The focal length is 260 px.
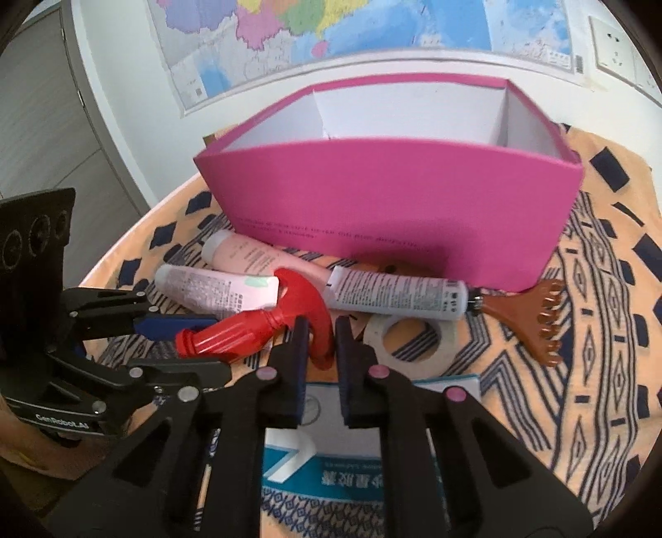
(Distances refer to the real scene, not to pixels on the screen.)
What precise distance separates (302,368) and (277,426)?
0.074 ft

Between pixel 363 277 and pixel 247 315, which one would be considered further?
pixel 363 277

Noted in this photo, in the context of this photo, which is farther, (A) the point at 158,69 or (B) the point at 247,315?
(A) the point at 158,69

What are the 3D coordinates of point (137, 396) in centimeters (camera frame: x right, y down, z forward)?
(-8.3, 6.2, 8.0)

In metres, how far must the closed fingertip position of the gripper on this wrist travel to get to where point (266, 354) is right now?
0.06

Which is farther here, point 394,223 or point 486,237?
point 394,223

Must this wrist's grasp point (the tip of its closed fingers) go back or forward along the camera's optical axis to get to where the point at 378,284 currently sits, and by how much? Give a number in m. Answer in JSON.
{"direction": "forward", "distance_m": 0.025}

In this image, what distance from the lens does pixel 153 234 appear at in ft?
1.17

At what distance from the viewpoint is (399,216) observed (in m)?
0.15

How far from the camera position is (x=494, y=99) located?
21.5 centimetres

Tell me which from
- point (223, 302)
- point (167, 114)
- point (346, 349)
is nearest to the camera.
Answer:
point (346, 349)

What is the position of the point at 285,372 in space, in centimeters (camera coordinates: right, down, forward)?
(-1.2, 3.8, 7.9)

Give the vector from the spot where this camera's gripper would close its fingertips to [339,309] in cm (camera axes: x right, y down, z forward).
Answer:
(1.1, -0.3, 3.8)

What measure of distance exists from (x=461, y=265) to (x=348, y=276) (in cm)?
7.8

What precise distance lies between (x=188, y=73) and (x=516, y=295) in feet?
2.60

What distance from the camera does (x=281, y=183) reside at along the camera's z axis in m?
0.18

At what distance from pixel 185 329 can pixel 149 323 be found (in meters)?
0.03

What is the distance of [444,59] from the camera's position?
24.6 cm

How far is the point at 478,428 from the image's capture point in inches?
1.93

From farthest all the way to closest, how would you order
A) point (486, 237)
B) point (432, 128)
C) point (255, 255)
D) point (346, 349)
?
point (432, 128), point (255, 255), point (486, 237), point (346, 349)

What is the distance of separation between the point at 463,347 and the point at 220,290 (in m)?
0.17

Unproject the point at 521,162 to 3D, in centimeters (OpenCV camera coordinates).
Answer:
(9.4, -4.5, 8.5)

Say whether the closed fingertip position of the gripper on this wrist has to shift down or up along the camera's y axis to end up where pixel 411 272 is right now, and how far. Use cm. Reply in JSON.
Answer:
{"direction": "up", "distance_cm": 2.7}

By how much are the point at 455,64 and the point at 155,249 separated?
0.51 metres

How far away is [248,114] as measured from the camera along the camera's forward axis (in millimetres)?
502

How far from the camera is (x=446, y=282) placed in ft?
0.44

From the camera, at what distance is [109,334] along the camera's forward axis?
0.393ft
